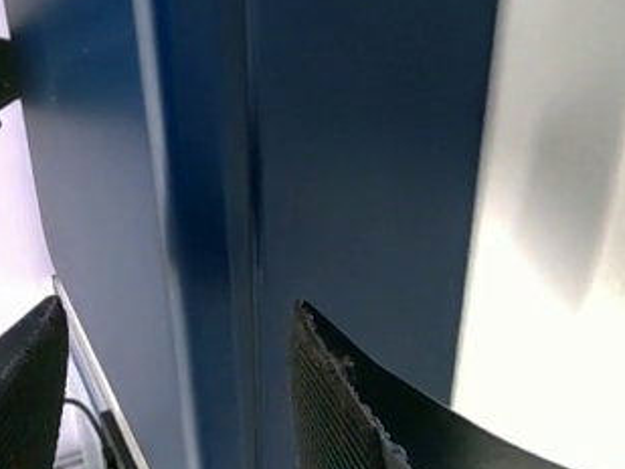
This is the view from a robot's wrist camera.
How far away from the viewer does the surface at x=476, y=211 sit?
177 mm
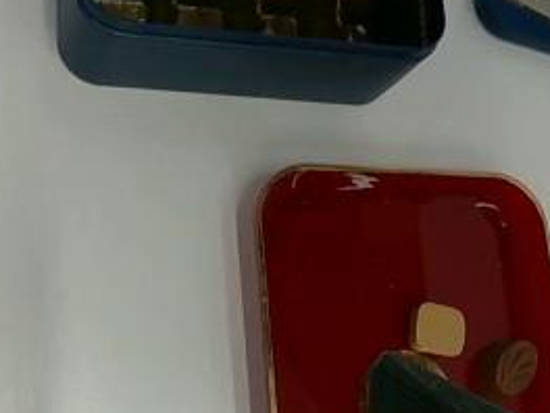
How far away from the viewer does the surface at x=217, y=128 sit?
424 mm
